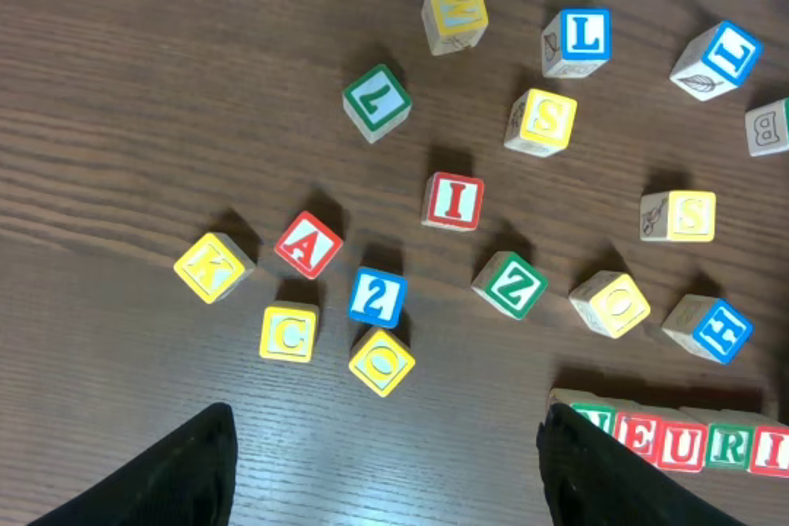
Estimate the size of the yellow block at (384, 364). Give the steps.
Real span ≈ 3.3 cm
Edges: (358, 342), (402, 379)
Span in pixels = sqrt((402 - 358)^2 + (379 - 342)^2) = 57 px
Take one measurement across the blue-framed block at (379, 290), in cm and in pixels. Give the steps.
Real span ≈ 3.0 cm
Edges: (371, 323), (384, 272)
Span in pixels = sqrt((384 - 371)^2 + (323 - 272)^2) = 53 px
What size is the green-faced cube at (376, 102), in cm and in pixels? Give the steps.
Real span ≈ 3.3 cm
Edges: (353, 120), (400, 85)
Span in pixels = sqrt((400 - 353)^2 + (120 - 85)^2) = 59 px
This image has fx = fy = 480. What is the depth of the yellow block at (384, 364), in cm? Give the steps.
Distance = focal length * real span / span in pixels = 480 * 3.3 / 57 = 27.8 cm
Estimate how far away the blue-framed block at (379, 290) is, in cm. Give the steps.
Distance = focal length * real span / span in pixels = 480 * 3.0 / 53 = 27.2 cm
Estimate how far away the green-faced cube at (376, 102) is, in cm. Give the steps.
Distance = focal length * real span / span in pixels = 480 * 3.3 / 59 = 26.8 cm
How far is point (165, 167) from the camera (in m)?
0.295
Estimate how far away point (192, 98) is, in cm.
29.5
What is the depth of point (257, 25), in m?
0.296
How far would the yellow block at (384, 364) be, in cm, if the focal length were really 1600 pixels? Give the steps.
Distance = focal length * real span / span in pixels = 1600 * 3.3 / 57 = 92.6 cm
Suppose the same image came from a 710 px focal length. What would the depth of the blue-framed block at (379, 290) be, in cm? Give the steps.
Distance = focal length * real span / span in pixels = 710 * 3.0 / 53 = 40.2 cm
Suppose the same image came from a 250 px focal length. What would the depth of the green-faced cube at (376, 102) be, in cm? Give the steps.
Distance = focal length * real span / span in pixels = 250 * 3.3 / 59 = 14.0 cm
